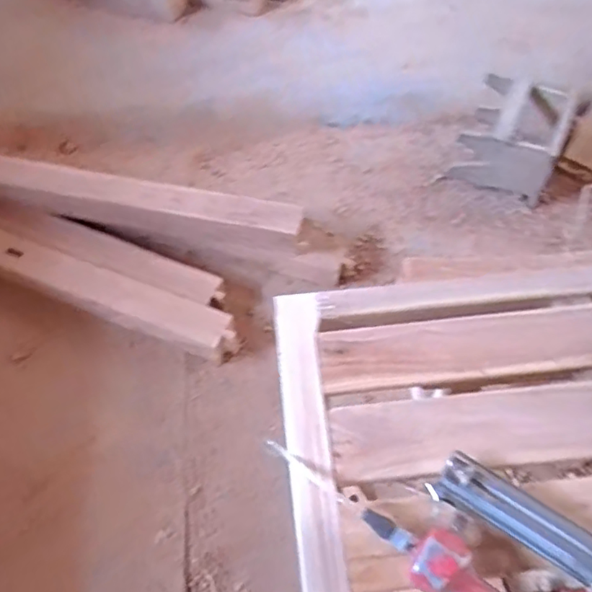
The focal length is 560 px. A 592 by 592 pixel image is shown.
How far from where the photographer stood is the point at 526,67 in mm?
1910

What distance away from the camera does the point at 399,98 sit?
199.5 cm

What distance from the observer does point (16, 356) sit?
1.528 m

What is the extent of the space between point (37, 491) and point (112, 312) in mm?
473

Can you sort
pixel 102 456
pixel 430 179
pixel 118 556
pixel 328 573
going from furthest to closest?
pixel 430 179 > pixel 102 456 > pixel 118 556 > pixel 328 573

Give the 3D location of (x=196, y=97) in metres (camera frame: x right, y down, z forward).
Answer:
(-0.354, -0.705, 2.006)

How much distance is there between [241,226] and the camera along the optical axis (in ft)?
5.156

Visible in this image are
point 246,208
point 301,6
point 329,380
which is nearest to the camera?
point 329,380

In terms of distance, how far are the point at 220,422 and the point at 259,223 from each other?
1.797 ft

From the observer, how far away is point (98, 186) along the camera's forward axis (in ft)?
5.319

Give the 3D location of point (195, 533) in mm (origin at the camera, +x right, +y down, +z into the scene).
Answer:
(-230, 539, 1285)

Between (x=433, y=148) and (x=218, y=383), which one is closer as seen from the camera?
(x=218, y=383)

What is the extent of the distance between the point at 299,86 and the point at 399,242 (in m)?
0.753

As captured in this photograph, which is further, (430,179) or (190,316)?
(430,179)

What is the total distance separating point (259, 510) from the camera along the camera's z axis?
1.330 m

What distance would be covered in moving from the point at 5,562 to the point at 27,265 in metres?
0.782

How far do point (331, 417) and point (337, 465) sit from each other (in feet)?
0.224

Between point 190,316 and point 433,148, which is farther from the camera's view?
point 433,148

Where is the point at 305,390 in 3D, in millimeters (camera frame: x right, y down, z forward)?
(14, 140, 839)

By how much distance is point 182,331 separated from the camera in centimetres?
146.0

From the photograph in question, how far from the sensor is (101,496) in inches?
51.52

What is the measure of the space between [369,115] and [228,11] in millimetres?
767

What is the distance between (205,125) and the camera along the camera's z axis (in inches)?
77.22
